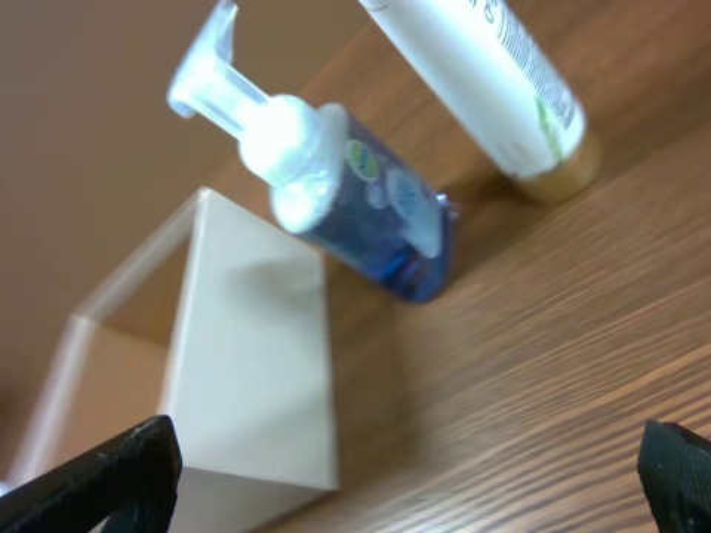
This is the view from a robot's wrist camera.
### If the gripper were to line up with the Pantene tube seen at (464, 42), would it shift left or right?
Right.

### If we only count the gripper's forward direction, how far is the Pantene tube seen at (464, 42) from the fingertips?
0.14 m.

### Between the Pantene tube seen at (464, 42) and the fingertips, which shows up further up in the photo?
The Pantene tube seen at (464, 42).

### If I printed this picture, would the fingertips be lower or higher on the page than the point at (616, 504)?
Higher.

